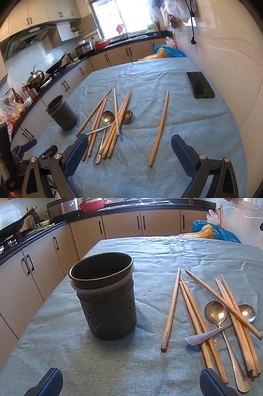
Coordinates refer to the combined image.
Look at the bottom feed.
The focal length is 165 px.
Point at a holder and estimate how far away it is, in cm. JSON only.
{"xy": [104, 296], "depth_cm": 18.2}
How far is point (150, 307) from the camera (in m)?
0.276
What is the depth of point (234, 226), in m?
0.830
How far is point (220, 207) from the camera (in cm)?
98.8
